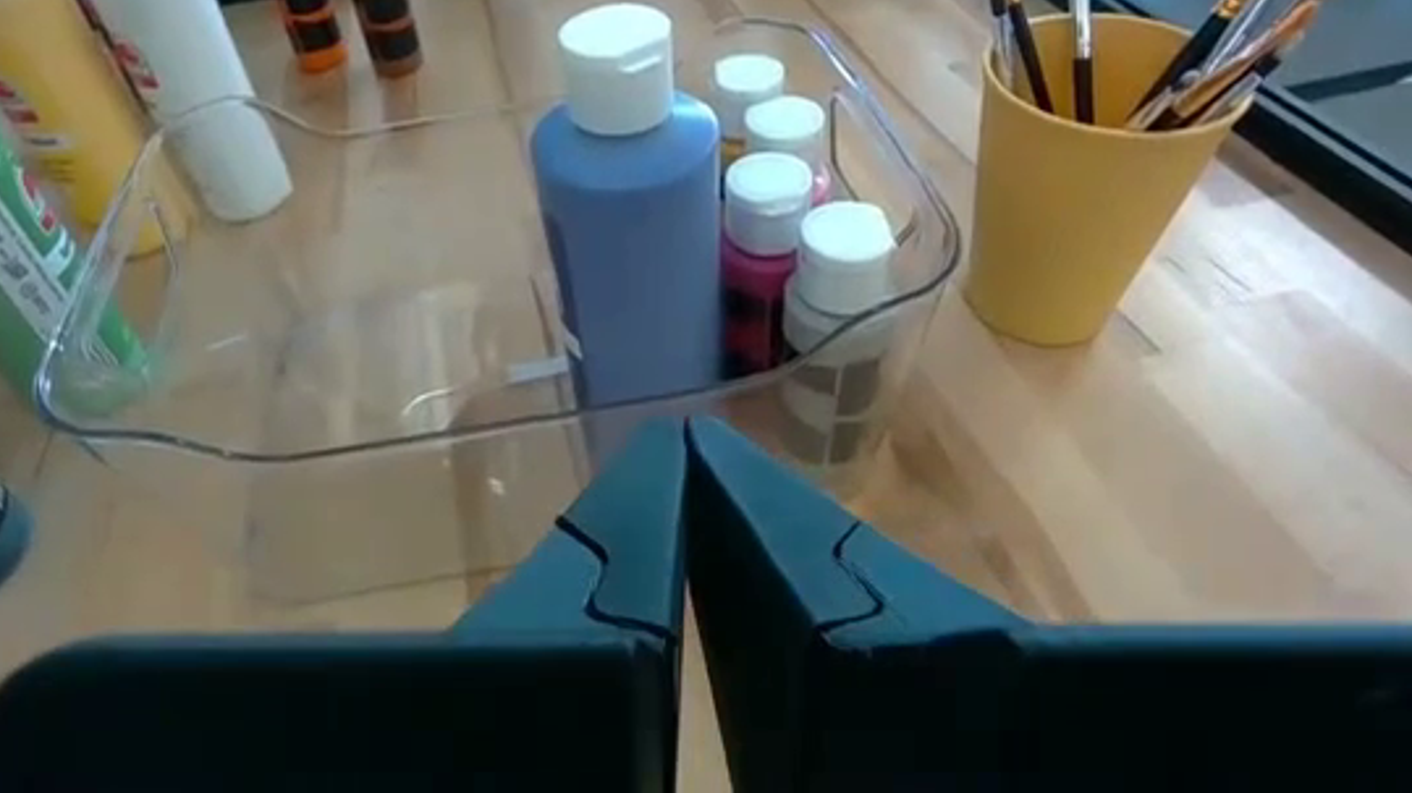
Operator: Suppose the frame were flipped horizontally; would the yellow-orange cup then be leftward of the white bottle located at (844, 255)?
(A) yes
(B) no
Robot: A
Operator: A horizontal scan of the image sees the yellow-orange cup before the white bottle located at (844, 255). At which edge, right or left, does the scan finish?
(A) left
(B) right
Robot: A
